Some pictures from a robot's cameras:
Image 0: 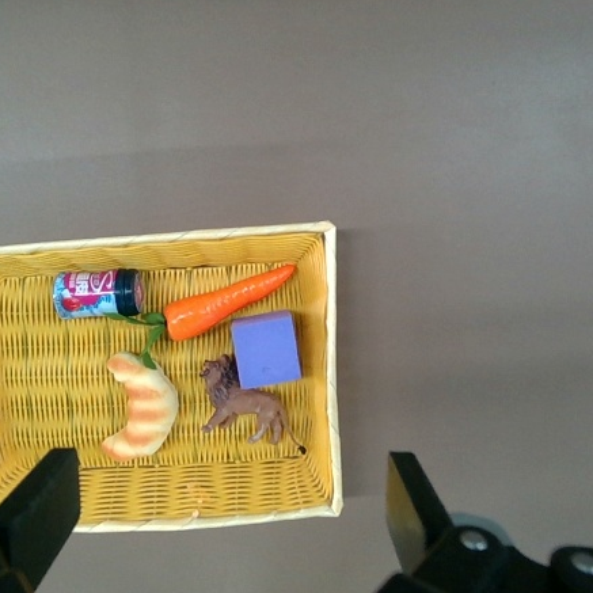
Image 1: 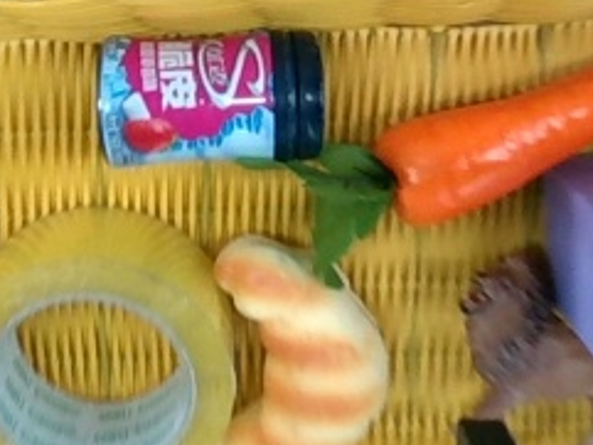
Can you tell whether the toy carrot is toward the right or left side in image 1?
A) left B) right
B) right
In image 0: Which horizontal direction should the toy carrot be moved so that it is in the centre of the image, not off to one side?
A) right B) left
A) right
